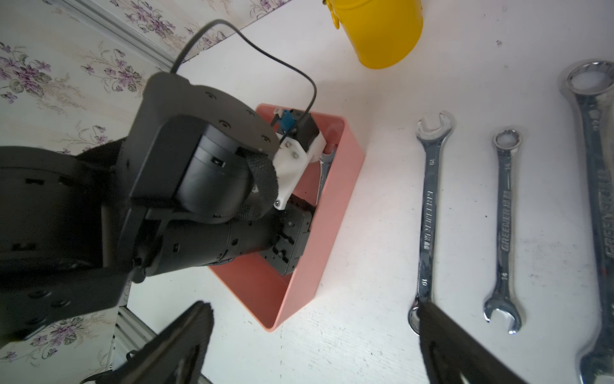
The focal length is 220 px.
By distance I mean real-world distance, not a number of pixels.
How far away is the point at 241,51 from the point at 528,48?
0.514 metres

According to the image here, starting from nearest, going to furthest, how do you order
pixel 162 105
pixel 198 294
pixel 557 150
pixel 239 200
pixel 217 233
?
1. pixel 162 105
2. pixel 239 200
3. pixel 217 233
4. pixel 557 150
5. pixel 198 294

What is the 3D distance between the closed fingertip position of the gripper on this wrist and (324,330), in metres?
0.228

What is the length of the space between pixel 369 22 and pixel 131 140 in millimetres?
263

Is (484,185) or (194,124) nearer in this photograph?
(194,124)

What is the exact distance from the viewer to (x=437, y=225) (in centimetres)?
23.9

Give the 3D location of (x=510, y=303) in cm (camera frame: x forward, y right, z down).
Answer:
(19.5, 18.5, 9.6)

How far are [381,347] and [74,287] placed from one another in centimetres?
27.4

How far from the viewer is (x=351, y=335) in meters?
0.267

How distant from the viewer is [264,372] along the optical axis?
0.324m

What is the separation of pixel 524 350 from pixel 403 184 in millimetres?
174

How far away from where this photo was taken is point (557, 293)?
18.4cm

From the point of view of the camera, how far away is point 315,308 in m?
0.298

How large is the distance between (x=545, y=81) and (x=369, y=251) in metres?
0.240

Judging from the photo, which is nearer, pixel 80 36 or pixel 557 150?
pixel 557 150

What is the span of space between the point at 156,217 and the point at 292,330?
0.265 meters

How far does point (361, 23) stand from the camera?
25.1cm

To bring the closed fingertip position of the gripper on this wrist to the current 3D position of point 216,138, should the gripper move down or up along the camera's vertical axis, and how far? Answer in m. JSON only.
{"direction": "up", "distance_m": 0.077}

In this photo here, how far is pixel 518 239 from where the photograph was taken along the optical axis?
0.665 ft

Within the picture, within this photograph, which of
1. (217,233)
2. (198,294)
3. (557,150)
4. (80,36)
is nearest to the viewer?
(217,233)

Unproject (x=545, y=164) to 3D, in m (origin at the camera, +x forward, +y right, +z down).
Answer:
(0.202, 0.224, -0.024)

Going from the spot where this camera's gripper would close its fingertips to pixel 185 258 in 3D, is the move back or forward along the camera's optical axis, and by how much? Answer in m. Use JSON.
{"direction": "forward", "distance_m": 0.053}

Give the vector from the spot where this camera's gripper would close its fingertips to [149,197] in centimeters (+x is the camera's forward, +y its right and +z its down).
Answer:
(2.3, -8.8, -4.7)

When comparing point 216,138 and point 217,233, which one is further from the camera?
point 217,233

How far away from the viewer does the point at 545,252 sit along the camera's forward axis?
0.192 m

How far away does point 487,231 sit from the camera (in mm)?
216

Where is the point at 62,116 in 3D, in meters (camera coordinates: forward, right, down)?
(0.548, -0.625, -0.177)
